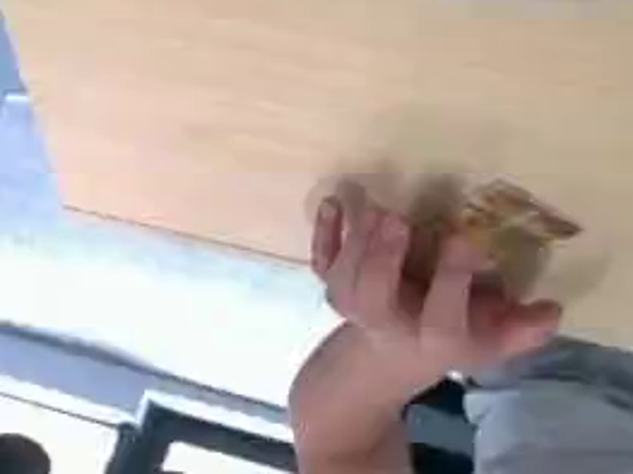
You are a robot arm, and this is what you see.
**how far apart point (545, 155) and point (241, 301)
I need it in mm. Leave out the unit.**
2185

**Report the point-to-point distance between point (367, 42) and point (44, 333). I need it in mm. Leave out the unit.**
3070

**Say how far point (85, 174) is from point (436, 68). I need it in mm. Leave out the unit.**
265

**Is point (85, 174) located more distant from the camera compared to point (545, 155)?**
Yep

**Point (241, 301): less than 1100 mm from camera?**
Nope

**Camera-to-point (44, 333) range? I need it in mm. Leave out the unit.**
3341

